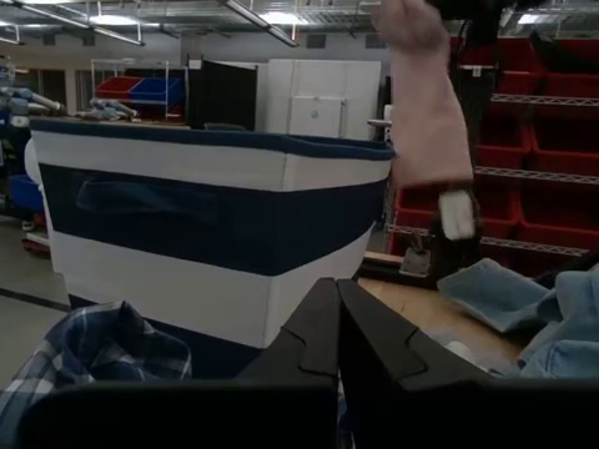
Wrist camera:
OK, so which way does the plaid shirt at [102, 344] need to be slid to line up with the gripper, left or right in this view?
right

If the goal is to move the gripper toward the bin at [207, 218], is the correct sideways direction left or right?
left

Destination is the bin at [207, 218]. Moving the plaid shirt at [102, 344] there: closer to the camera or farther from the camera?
farther

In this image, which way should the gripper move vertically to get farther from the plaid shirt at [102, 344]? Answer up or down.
up

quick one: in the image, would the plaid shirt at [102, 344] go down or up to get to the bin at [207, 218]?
up

